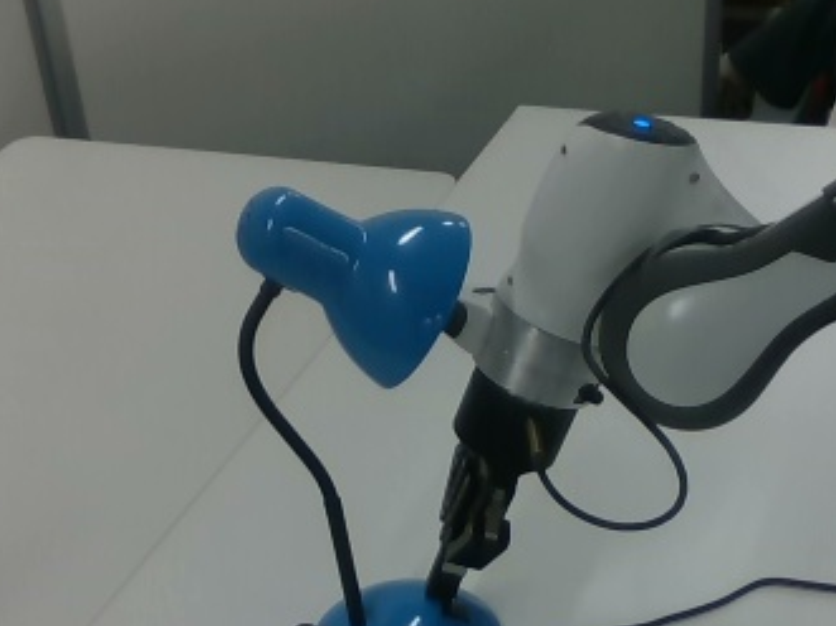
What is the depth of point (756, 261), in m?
0.824
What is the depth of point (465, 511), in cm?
104.1
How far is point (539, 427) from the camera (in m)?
0.992
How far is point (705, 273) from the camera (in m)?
0.833
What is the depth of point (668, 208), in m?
0.918
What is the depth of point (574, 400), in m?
0.980
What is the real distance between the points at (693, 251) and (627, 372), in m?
0.078
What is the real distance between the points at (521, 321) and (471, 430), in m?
0.087
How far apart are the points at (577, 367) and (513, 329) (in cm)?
4.6
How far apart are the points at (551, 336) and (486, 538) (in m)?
0.142
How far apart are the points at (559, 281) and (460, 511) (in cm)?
18.4
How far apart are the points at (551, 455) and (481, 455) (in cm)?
4.8
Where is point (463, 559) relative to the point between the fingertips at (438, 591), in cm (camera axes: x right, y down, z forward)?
1.7, -2.5, -5.2
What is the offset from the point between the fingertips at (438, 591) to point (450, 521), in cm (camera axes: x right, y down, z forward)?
0.8, -5.0, -5.2
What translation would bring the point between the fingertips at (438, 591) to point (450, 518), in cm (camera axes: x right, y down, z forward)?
0.8, -5.2, -5.0
